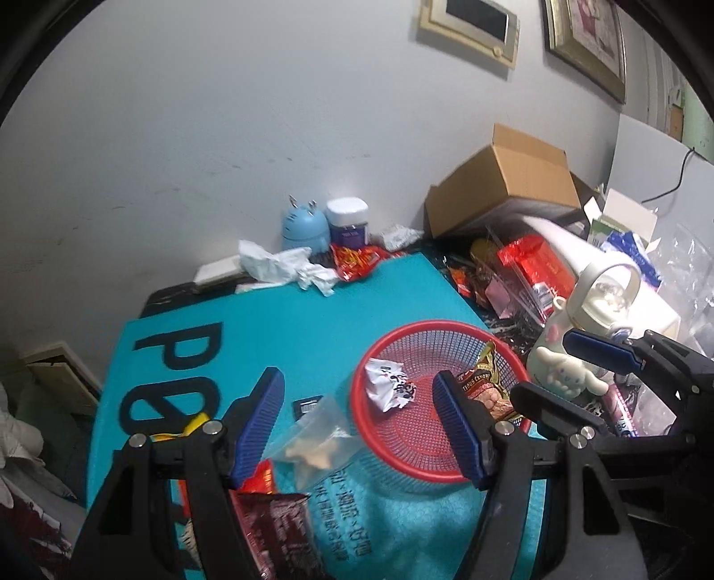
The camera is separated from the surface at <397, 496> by 20.9 centimetres.
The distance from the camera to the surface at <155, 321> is 38.3 centimetres.
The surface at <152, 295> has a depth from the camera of 45.3 centimetres.
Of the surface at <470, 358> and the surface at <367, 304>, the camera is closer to the surface at <470, 358>.
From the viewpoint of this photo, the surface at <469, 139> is 46.5 centimetres away.
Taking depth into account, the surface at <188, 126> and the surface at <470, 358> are 54.3 centimetres apart.
